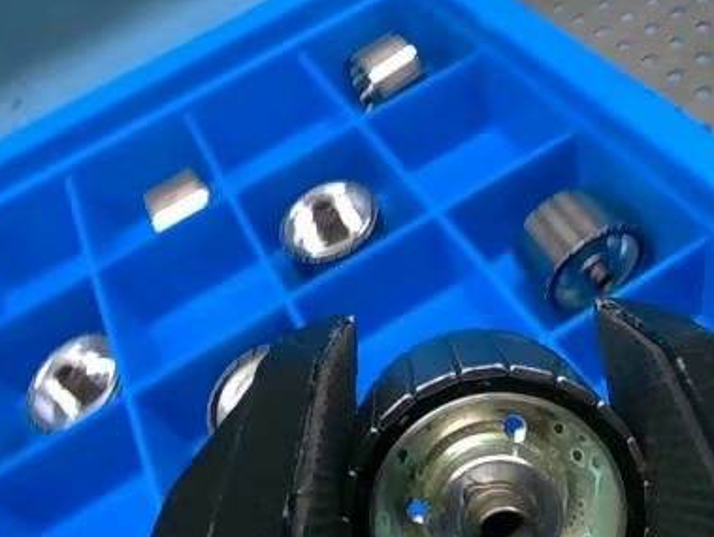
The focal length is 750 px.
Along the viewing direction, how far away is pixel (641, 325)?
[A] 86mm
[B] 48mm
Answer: A
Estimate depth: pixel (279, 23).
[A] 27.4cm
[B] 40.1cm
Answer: A
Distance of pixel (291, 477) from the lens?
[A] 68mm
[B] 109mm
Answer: A
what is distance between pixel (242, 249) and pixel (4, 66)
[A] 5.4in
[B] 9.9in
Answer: B
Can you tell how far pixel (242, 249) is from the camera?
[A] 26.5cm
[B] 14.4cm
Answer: A
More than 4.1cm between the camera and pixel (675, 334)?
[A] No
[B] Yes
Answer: B
